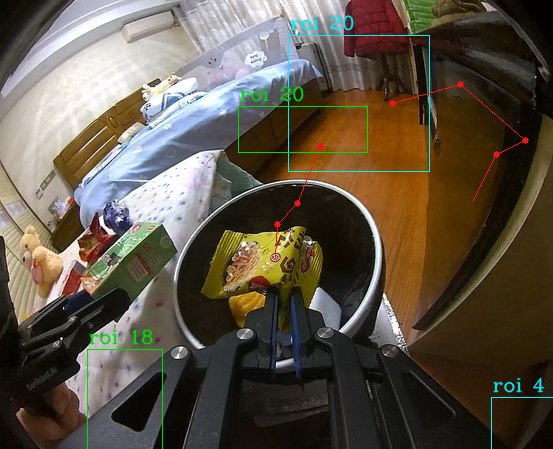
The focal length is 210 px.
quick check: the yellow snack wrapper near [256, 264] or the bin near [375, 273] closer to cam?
The yellow snack wrapper.
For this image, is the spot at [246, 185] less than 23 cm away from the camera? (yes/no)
No.
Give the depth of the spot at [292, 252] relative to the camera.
11.7 cm.
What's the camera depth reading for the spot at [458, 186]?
20.3 cm.
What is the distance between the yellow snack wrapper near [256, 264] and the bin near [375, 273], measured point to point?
8.4 cm.
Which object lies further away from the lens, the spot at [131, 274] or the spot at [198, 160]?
The spot at [198, 160].
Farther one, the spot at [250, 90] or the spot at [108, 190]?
The spot at [250, 90].
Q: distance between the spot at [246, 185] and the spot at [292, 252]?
39.3 cm.
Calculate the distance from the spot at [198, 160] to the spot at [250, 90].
81.4 cm.
